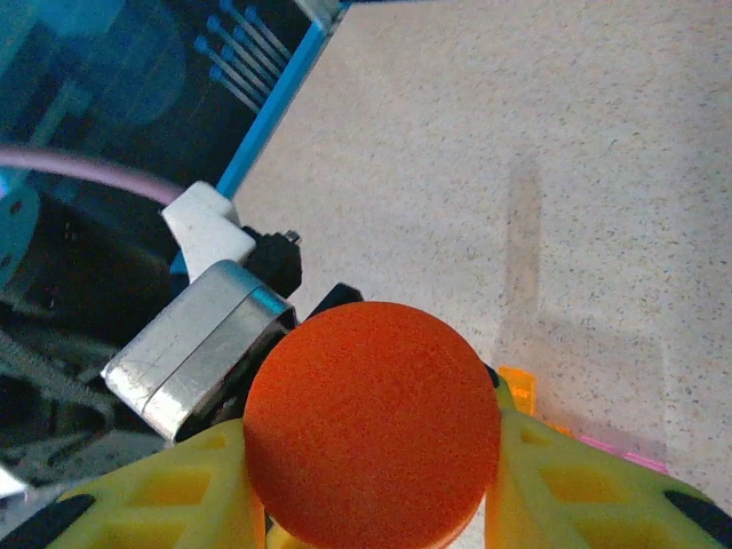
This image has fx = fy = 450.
Question: Which sits closer to the camera, the point at column 13, row 252 or the point at column 518, row 428, in this frame? Answer in JSON.
Answer: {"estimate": "point at column 518, row 428"}

Question: Please determine how far apart the round orange cap @ column 372, row 423 and the point at column 49, row 349 are. [cm] A rough figure will do. Answer in JSON.
Answer: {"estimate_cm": 14}

Question: The round orange cap @ column 372, row 423 — depth in cm? A rough figure will do. Answer in JSON.
Answer: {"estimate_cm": 8}

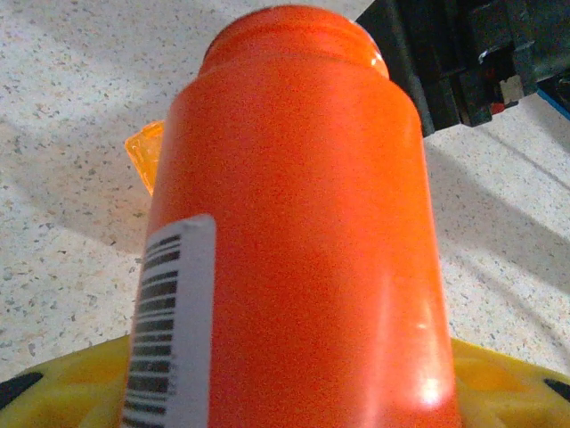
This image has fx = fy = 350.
Question: Which sits closer to the camera, the bottle @ column 303, row 224 or the point at column 419, row 99, in this frame? Answer in JSON.
Answer: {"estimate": "bottle @ column 303, row 224"}

Question: Please determine how far apart the bottle @ column 303, row 224 and the point at column 476, row 85 are. [cm] A rough figure will do. Answer in JSON.
Answer: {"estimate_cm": 13}

Question: The point at column 98, row 298 — depth in cm? A rough figure will do. Answer in JSON.
Answer: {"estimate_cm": 16}

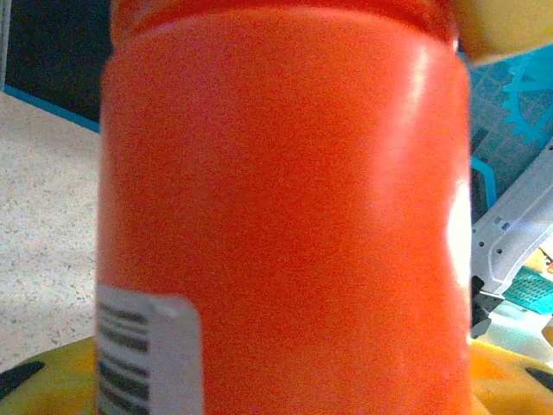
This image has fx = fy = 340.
Question: Which sits closer to the camera, the point at column 299, row 137 or the point at column 530, row 120, in this frame? Answer in JSON.
Answer: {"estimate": "point at column 299, row 137"}

Question: Please determine how far apart the point at column 32, row 169 and the white barcode label @ column 148, row 354 are. [cm] A rough figure will do. Answer in JSON.
Answer: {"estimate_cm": 49}

Question: The white barcode label @ column 148, row 354 — depth in cm? A rough figure will do. Answer in JSON.
Answer: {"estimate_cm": 5}

